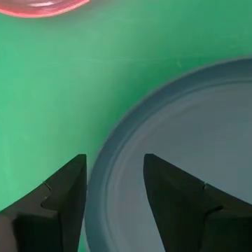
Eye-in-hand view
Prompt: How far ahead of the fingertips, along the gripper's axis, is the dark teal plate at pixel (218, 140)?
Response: 4.2 centimetres

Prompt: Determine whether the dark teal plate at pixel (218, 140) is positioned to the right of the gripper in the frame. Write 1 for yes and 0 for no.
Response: 1

